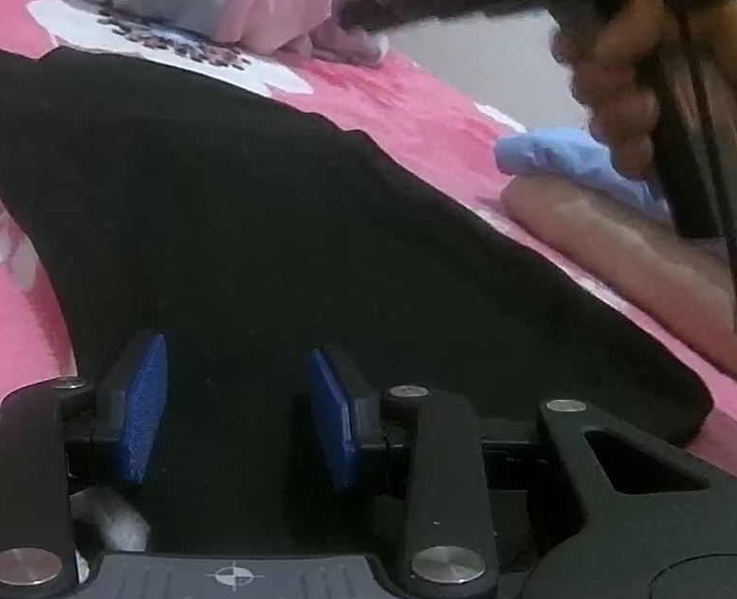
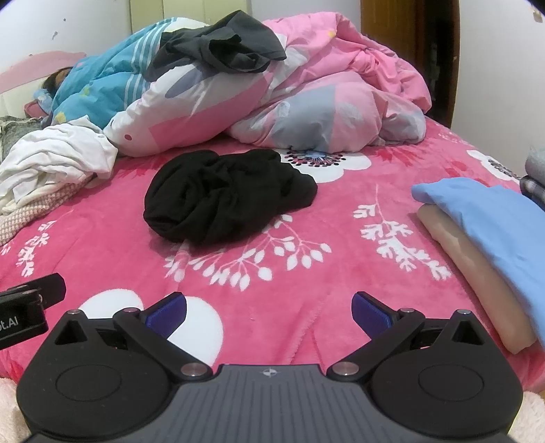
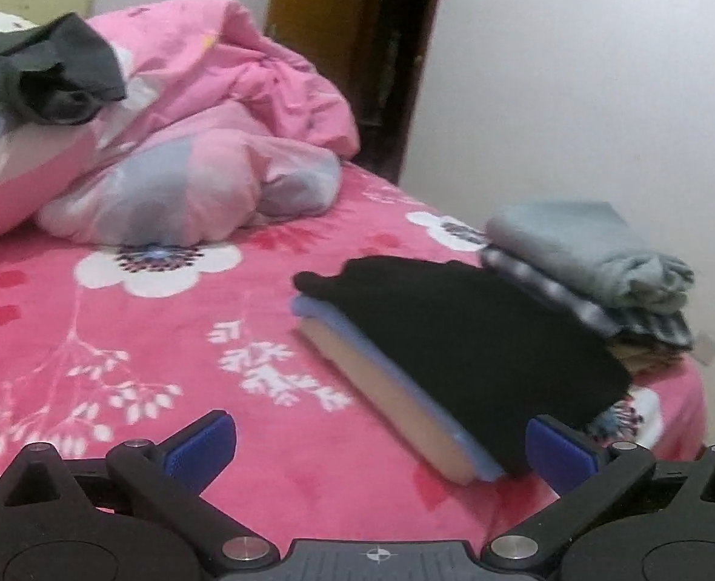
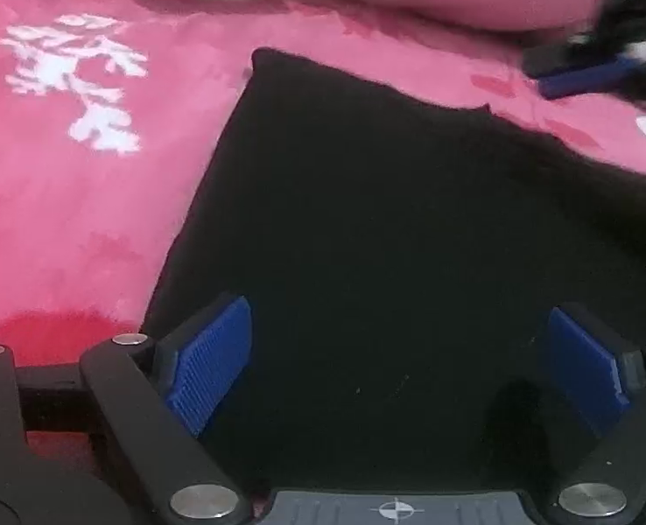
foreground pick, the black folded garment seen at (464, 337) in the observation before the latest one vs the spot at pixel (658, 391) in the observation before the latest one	the black folded garment seen at (464, 337) in the observation before the latest one
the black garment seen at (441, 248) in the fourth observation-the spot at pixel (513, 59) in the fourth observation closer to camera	the black garment seen at (441, 248) in the fourth observation
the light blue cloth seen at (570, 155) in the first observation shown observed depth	40.9 cm
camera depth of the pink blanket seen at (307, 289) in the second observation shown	24.9 cm
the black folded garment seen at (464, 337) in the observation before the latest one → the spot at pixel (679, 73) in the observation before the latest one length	124.1 cm
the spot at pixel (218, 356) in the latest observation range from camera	11.8 cm
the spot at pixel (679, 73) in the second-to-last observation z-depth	97.5 cm
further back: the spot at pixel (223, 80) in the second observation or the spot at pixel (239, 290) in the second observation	the spot at pixel (223, 80) in the second observation
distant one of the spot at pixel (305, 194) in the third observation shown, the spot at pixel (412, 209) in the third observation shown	the spot at pixel (412, 209) in the third observation shown
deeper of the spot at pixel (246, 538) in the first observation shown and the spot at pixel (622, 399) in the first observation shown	the spot at pixel (622, 399) in the first observation shown
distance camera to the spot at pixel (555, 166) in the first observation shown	41.5 cm
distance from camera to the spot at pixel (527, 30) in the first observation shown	174.1 cm
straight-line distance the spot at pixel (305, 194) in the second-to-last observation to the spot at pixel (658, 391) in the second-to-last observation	62.6 cm
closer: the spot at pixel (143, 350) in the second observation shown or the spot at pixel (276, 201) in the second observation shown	the spot at pixel (143, 350) in the second observation shown
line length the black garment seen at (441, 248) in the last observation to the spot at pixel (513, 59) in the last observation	45.3 cm
